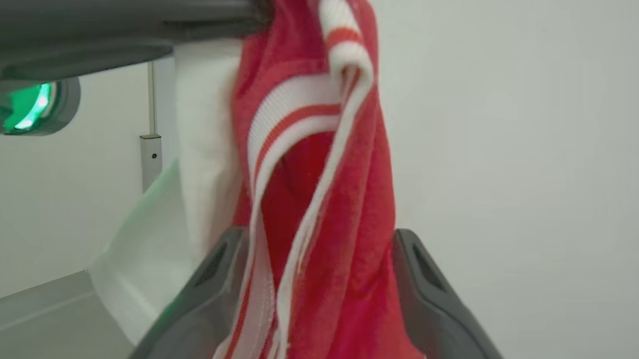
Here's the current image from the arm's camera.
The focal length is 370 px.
### How far away from the viewer does the point at [420, 9] sit? I need it in meters. Just the number.
0.579

### What's the z-distance of the point at [571, 155] from the camera? I need it in meters. Just the number.
0.475

### Could you check which is nearer to the camera, the point at [429, 92] or the point at [224, 98]?
point at [224, 98]

### At what distance from the camera does the point at [49, 156] appear? I need it in meters. Just the number.
0.694

### Depth to the point at [597, 170], please. I need it in meters. Just the number.
0.458

